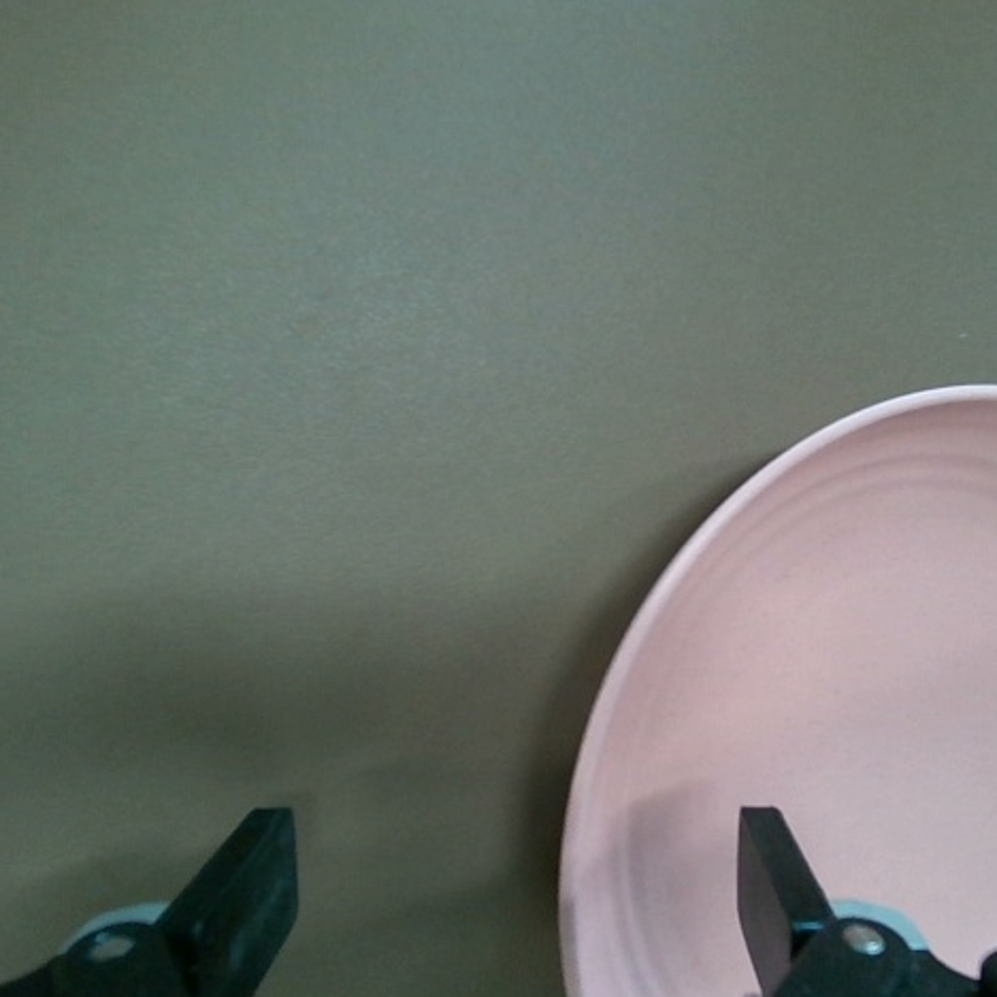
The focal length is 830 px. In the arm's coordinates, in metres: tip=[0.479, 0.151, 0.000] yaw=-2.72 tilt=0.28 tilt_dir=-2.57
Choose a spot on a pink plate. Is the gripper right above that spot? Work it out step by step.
Pink plate: at (944, 684)
Going straight down, the gripper lands at: (508, 814)
Gap right in the image ≈ 0.109 m
Gap up in the image ≈ 0.019 m
Image right, in the arm's axes = (cos(yaw), sin(yaw)) = (cos(-2.72), sin(-2.72)) = (-0.912, -0.409)
Image up, in the arm's axes = (-sin(yaw), cos(yaw)) = (0.409, -0.912)
Move = gap right × image right + gap up × image up = 0.109 × (-0.912, -0.409) + 0.019 × (0.409, -0.912) = (-0.092, -0.062) m
Target = tip + move = (0.479, 0.151) + (-0.092, -0.062) = (0.387, 0.089) m
Length of the move = √((-0.092)² + (-0.062)²) = 0.111 m
Lined up (within 0.02 m)? 0.111 ≥ 0.02, so no
